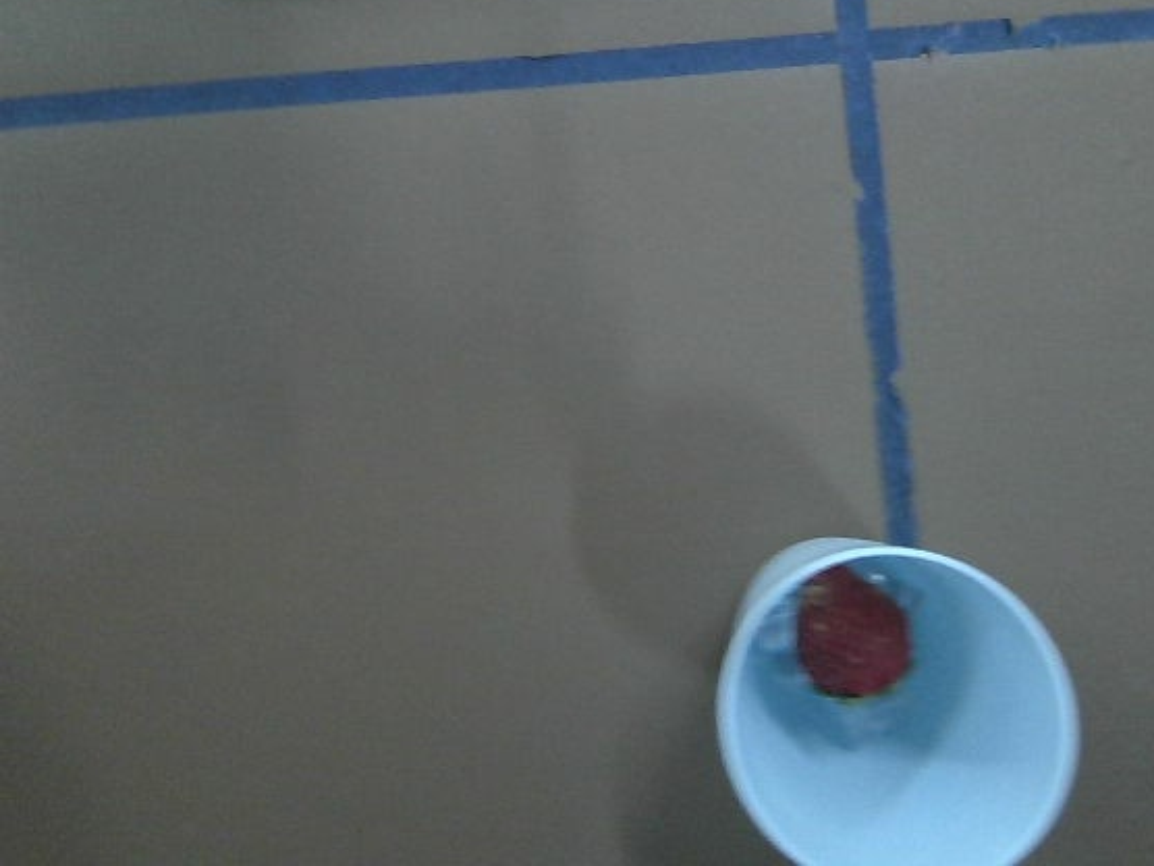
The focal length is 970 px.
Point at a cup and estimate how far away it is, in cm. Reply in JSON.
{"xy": [947, 771], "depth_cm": 25.2}
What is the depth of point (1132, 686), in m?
0.292
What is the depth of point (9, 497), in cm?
29.9
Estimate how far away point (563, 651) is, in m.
0.295
